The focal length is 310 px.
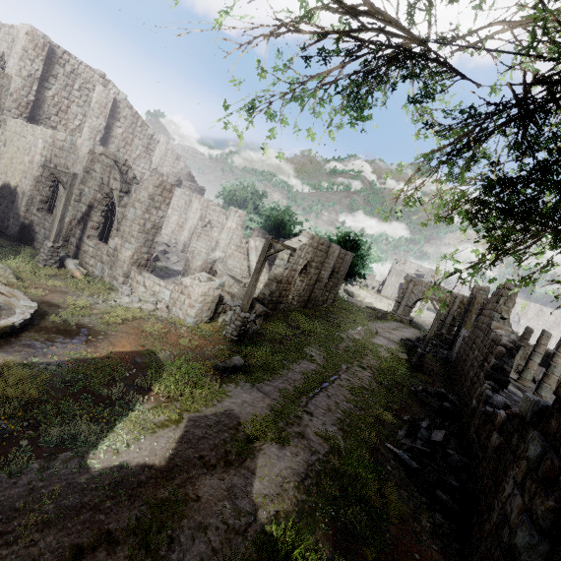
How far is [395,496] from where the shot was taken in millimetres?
7797

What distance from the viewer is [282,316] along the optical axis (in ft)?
69.4

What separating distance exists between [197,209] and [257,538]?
30.2m

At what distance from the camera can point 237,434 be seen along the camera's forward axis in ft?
25.2

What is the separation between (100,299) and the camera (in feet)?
43.2

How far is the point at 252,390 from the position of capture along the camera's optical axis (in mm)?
9976

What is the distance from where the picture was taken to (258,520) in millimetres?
5707

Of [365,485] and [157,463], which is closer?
[157,463]

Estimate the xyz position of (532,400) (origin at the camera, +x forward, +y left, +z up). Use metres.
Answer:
(6.32, -5.09, -2.41)

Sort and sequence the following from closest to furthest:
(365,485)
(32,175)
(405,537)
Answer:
(405,537), (365,485), (32,175)

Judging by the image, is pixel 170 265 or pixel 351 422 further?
pixel 170 265

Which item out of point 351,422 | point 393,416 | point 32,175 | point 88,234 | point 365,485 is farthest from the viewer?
point 32,175

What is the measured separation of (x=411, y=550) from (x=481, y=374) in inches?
350

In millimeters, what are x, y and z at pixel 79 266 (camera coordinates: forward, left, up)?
(15936, 10124, 720)

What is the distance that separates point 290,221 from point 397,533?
34.5 m

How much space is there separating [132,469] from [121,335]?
576cm

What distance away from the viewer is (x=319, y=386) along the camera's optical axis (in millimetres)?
12270

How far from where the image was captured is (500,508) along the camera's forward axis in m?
5.04

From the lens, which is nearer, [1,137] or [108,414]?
[108,414]

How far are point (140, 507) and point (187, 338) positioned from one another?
7.02 meters

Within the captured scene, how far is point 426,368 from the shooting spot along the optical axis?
21.6 metres

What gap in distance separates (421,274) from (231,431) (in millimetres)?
78757

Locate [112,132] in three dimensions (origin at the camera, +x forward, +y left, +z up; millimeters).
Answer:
(27464, 14601, 12892)
